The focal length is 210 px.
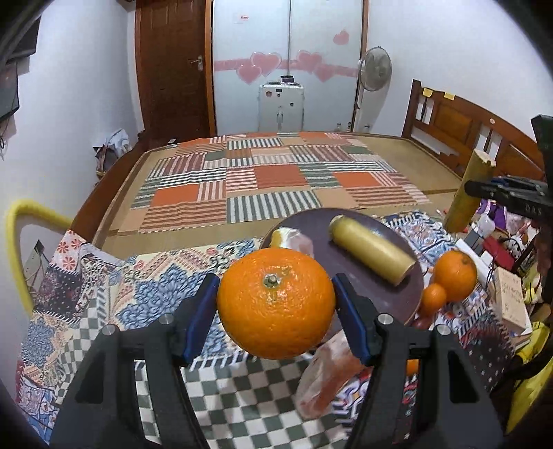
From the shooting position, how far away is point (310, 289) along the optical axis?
0.312 ft

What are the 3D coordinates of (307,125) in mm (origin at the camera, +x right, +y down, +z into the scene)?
(312, -990, 2002)

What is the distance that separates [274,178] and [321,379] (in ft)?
2.337

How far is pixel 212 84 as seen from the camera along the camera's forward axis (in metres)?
1.532

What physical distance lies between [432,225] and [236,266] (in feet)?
1.178

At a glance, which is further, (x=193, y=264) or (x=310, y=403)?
(x=193, y=264)

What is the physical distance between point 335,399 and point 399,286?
14.2 centimetres

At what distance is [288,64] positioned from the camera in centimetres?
156.6

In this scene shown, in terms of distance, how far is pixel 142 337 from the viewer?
0.062m

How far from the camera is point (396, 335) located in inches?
2.45

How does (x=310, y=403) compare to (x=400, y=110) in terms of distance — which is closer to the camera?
(x=310, y=403)

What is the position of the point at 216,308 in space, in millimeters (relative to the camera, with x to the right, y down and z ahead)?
(-32, 45, 102)

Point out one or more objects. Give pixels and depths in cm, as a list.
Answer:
- patterned cloth (103, 286): 21.1 cm
- large orange (276, 302): 8.9 cm
- dark plate (411, 293): 19.0 cm

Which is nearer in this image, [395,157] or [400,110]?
[395,157]

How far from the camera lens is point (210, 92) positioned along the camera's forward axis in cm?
157.0

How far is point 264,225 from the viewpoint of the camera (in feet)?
1.899

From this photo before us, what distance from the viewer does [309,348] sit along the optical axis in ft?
0.300

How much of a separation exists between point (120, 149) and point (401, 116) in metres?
2.322
